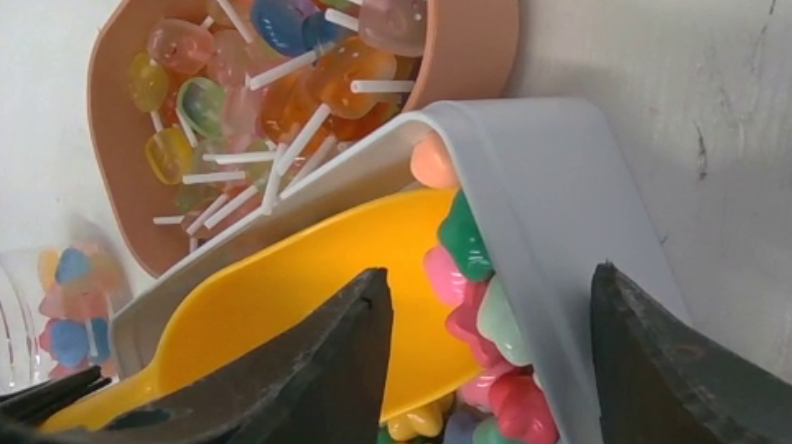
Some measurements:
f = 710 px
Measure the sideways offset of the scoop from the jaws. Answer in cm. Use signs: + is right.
-6.9
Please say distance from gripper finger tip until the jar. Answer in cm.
31.3
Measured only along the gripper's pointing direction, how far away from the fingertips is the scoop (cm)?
3.1
